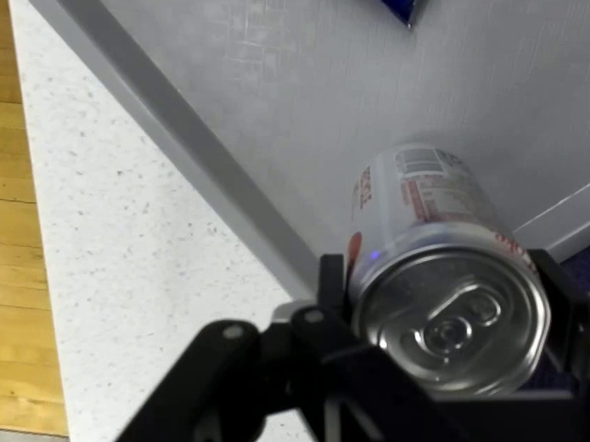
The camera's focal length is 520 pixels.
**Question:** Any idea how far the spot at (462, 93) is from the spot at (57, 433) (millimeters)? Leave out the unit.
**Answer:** 1685

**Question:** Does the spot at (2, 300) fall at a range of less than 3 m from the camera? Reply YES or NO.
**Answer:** YES

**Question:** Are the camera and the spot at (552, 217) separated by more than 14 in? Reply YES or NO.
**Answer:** NO

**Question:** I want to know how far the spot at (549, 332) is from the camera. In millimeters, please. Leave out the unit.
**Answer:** 139

